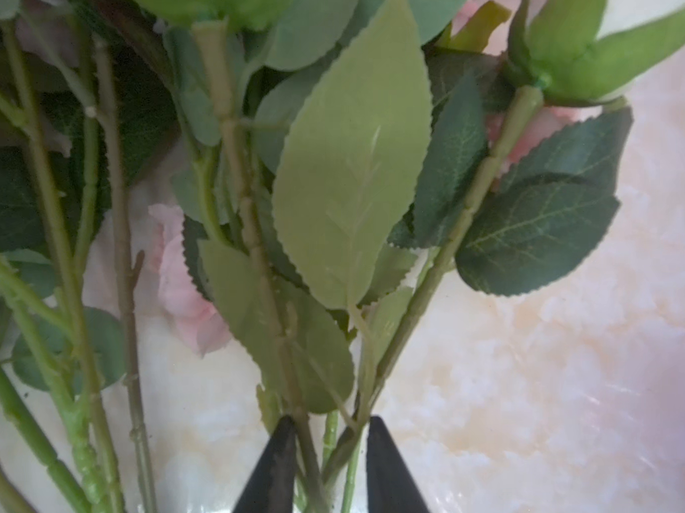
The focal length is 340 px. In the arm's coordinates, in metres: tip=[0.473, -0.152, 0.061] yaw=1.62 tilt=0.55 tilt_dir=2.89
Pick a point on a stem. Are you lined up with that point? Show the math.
Stem: pixel (209, 32)
Going straight down, the gripper lands at: (325, 438)
Offset right in the picture ≈ -0.030 m
Offset up in the picture ≈ 0.092 m
Picture right, in the arm's axes = (cos(yaw), sin(yaw)) = (cos(1.62), sin(1.62)) = (-0.049, 0.999)
Picture up, in the arm's axes = (-sin(yaw), cos(yaw)) = (-0.999, -0.049)
Move = offset right · picture right + offset up · picture up = -0.030 · (-0.049, 0.999) + 0.092 · (-0.999, -0.049) = (-0.090, -0.034) m
New position = tip + move = (0.473, -0.152) + (-0.090, -0.034) = (0.383, -0.186) m
Distance to move = √((-0.090)² + (-0.034)²) = 0.096 m
Lined up (within 0.02 m)? 0.096 ≥ 0.02, so no
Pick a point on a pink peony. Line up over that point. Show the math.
Pink peony: pixel (203, 328)
Going straight down, the gripper lands at: (325, 438)
Offset right in the picture ≈ -0.037 m
Offset up in the picture ≈ 0.026 m
Picture right, in the arm's axes = (cos(yaw), sin(yaw)) = (cos(1.62), sin(1.62)) = (-0.049, 0.999)
Picture up, in the arm's axes = (-sin(yaw), cos(yaw)) = (-0.999, -0.049)
Move = offset right · picture right + offset up · picture up = -0.037 · (-0.049, 0.999) + 0.026 · (-0.999, -0.049) = (-0.024, -0.038) m
New position = tip + move = (0.473, -0.152) + (-0.024, -0.038) = (0.449, -0.190) m
Distance to move = √((-0.024)² + (-0.038)²) = 0.045 m
Lined up before the move (within 0.02 m)? 0.045 ≥ 0.02, so no
